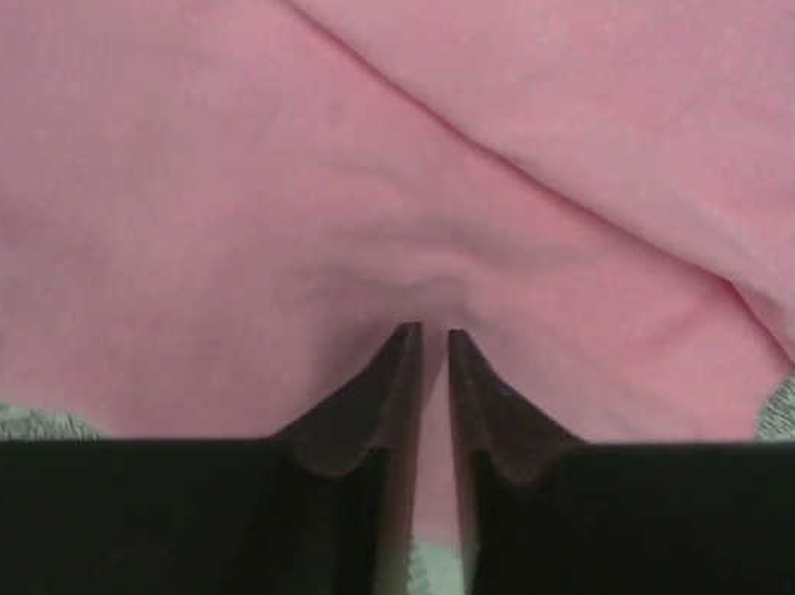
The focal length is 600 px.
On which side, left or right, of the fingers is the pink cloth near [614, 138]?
right
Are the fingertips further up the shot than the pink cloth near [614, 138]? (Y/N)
N
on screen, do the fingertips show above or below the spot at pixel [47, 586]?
above
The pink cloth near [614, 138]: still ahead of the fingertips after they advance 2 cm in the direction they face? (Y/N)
Y
